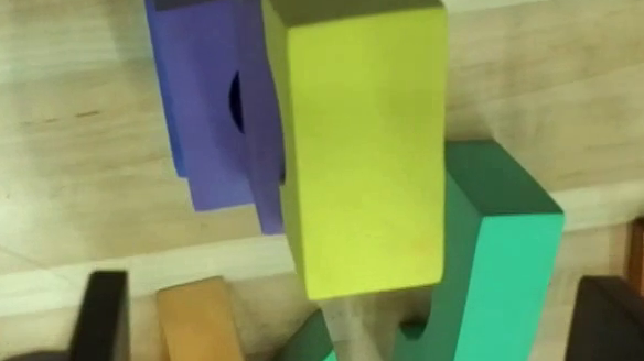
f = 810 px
Pick the farther one: the spot at pixel <168, 93> or the tan block near <208, 356>.
Answer:
The tan block near <208, 356>
Pick the farther one: the green arch block near <495, 335> or the spot at pixel <420, 325>.
Answer:
The spot at pixel <420, 325>
Pick the farther one: the spot at pixel <609, 285> or the spot at pixel <229, 153>.
Answer:
The spot at pixel <229, 153>
